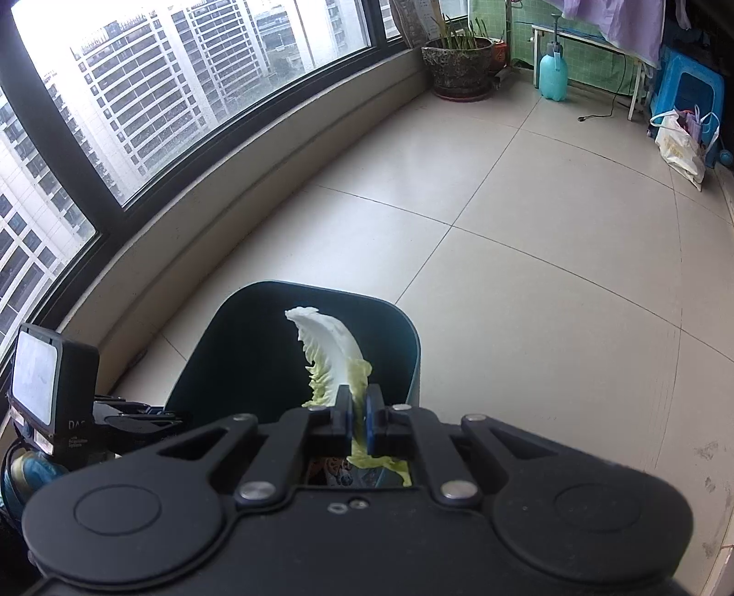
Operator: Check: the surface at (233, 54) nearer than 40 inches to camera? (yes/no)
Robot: Yes
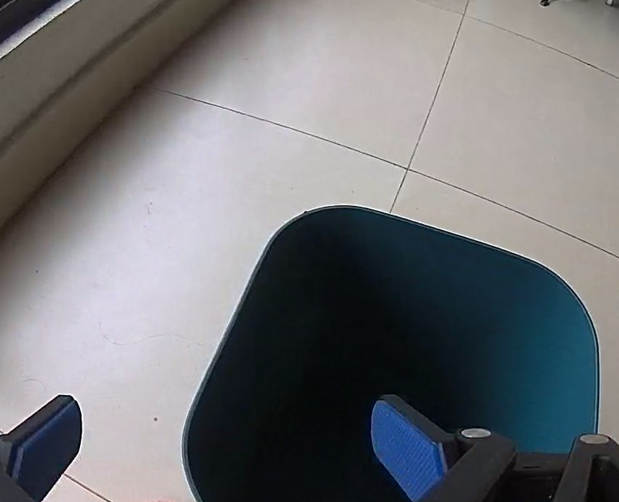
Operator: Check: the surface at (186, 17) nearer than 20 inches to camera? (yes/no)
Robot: No
